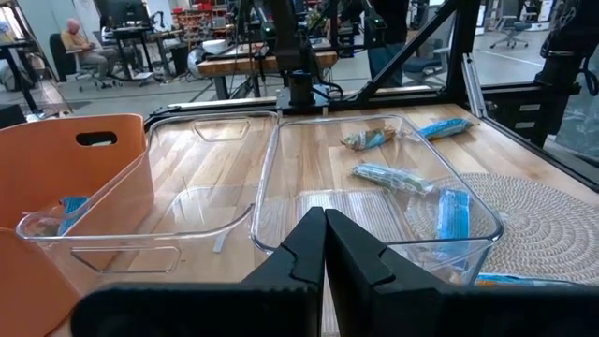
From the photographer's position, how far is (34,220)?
38.4 centimetres

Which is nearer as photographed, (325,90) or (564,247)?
(564,247)

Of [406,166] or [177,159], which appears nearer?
[406,166]

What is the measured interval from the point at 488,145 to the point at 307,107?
0.371 m

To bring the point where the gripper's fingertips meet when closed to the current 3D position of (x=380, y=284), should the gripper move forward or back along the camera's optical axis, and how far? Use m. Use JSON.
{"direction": "back", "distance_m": 0.052}

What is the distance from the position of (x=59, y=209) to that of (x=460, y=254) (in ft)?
1.658

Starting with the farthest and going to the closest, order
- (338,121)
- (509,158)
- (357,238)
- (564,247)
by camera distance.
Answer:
(338,121) > (509,158) > (564,247) > (357,238)

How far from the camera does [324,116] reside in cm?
69.7

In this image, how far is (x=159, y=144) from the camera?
62.5cm

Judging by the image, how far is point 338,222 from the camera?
0.091 meters

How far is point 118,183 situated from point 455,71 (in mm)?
688

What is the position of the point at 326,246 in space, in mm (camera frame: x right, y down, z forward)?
(7, 22, 87)

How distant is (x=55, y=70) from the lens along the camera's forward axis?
344.2cm

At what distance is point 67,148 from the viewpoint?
0.423m

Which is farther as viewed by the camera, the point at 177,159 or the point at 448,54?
the point at 448,54

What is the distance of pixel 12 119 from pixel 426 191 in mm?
1307

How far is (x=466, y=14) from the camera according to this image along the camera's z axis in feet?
2.056

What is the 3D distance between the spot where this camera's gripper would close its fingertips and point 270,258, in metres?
0.045

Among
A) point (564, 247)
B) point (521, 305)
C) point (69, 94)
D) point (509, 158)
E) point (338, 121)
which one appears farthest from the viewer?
point (69, 94)

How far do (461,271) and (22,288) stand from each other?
0.354 m

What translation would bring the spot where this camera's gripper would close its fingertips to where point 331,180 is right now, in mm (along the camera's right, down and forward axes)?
(33, -6, 333)

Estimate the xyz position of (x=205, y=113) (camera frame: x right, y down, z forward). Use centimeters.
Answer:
(-22.8, -13.6, 71.4)

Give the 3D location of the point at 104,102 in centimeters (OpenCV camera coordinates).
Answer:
(-180.9, -62.9, 274.6)

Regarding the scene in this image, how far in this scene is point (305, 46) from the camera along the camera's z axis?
664mm

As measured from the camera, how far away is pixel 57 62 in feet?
11.044

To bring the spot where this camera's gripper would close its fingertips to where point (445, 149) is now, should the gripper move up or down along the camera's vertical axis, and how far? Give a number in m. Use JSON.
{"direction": "up", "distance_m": 0.056}

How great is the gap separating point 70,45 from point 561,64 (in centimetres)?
432.4
